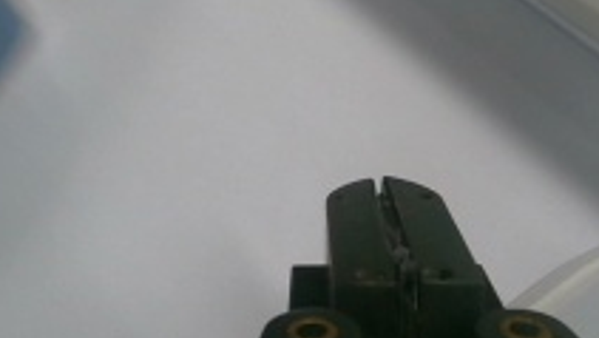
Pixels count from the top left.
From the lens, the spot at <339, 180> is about one hundred eighty millimetres away.
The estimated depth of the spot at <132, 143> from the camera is one hundred ninety-one millimetres.
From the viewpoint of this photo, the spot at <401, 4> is two hundred eight millimetres away.
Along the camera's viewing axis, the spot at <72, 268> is one hundred seventy-four millimetres out.
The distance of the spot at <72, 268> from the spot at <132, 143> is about forty-one millimetres.
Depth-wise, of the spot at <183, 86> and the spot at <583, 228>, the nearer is the spot at <583, 228>.
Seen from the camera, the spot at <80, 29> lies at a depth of two hundred fourteen millimetres.
